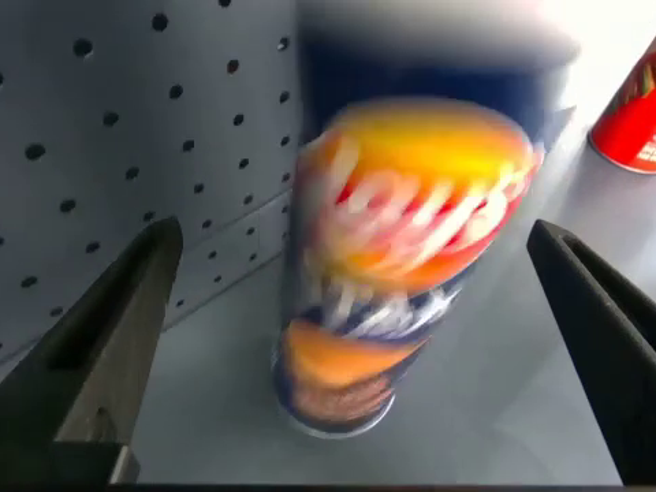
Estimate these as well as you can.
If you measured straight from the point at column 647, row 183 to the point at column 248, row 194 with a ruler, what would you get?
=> About 30.3 centimeters
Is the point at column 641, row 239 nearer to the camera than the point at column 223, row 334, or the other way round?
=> The point at column 223, row 334
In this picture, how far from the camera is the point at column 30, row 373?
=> About 7.4 centimeters
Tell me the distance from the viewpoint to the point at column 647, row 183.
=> About 33.4 centimeters
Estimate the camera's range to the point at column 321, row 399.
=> About 16.8 centimeters
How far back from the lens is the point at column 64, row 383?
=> About 7.3 centimeters
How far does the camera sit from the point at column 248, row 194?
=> About 23.5 centimeters
